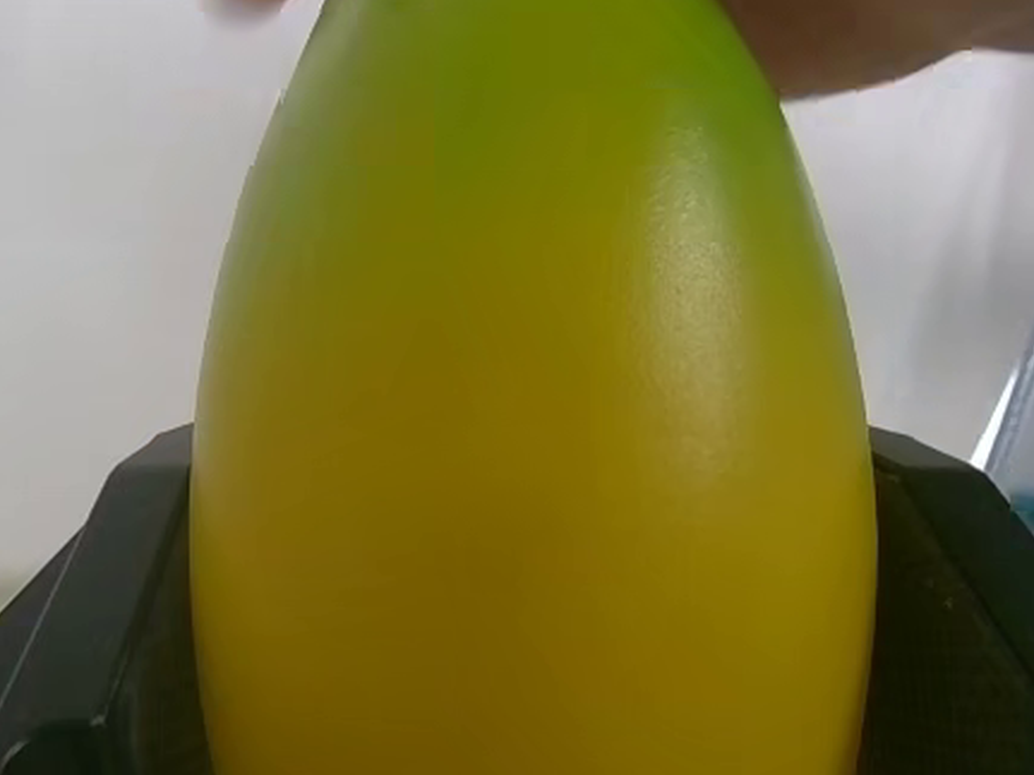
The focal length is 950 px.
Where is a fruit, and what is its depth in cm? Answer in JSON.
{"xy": [533, 536], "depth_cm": 5.8}
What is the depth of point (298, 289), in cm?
6.4
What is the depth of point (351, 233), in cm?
6.4
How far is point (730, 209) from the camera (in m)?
0.064
